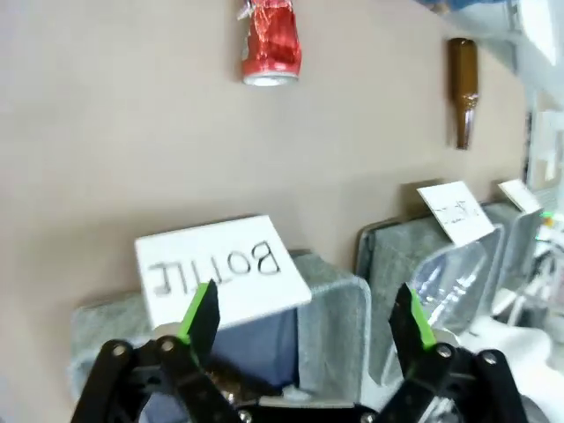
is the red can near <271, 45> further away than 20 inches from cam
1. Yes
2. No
2
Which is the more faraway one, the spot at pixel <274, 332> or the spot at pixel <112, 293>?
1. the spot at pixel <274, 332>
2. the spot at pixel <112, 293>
1
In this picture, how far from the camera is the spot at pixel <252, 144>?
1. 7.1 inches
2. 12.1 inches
2
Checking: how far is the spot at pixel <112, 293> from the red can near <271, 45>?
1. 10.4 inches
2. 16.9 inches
1
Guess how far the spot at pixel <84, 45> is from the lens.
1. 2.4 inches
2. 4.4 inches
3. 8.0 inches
3
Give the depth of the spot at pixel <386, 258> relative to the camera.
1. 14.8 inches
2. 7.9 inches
1
